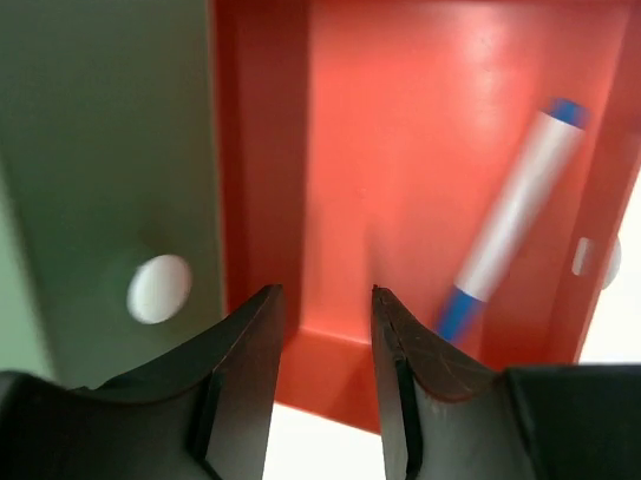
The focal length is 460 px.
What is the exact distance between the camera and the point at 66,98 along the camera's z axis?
0.351ft

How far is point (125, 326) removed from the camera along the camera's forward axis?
140 millimetres

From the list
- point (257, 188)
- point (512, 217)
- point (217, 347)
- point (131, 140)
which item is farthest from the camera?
point (257, 188)

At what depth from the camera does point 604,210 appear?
152 millimetres

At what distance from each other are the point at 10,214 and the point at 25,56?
0.110 feet

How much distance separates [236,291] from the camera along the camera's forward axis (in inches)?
9.99

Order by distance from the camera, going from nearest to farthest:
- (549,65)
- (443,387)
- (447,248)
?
(443,387)
(549,65)
(447,248)

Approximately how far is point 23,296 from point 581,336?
0.168 m

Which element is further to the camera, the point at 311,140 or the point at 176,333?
the point at 311,140

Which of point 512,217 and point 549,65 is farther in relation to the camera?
point 512,217

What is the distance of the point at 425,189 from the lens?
21.2cm

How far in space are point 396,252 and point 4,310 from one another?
0.162 meters

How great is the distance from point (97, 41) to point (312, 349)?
7.45 inches

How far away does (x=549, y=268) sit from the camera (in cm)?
19.9

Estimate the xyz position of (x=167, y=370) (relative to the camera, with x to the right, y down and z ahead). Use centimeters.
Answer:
(-2.7, 2.3, 8.2)

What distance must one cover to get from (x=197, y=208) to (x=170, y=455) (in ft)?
0.349

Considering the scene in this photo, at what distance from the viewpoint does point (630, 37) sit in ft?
0.493

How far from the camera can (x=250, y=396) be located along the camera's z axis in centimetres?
10.4

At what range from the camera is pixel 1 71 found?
9.4 cm

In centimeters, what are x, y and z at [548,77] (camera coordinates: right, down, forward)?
(8.8, -6.3, 17.3)

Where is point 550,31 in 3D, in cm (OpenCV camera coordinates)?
(8.6, -7.8, 16.7)

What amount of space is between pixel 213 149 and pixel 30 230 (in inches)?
2.56
